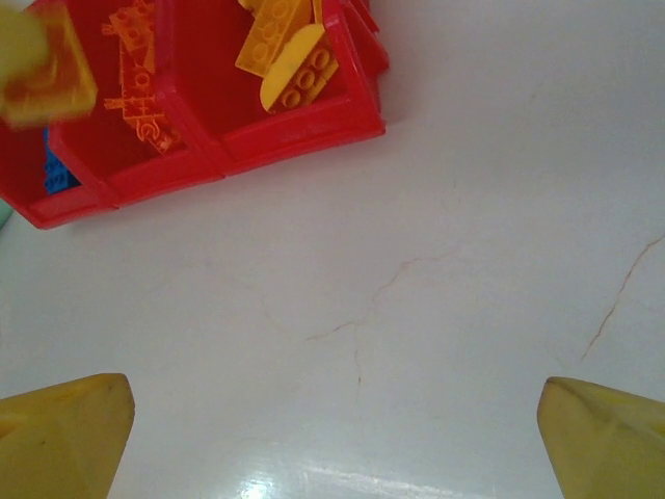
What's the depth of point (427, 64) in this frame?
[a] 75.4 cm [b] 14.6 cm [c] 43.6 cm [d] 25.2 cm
d
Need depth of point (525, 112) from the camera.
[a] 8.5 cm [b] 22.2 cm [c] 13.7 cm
b
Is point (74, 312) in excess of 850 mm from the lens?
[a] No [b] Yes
a
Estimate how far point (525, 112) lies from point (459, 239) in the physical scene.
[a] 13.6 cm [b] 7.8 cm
b
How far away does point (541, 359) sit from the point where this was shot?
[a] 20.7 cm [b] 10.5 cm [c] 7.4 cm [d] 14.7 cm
a
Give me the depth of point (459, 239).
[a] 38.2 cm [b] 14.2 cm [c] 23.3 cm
c
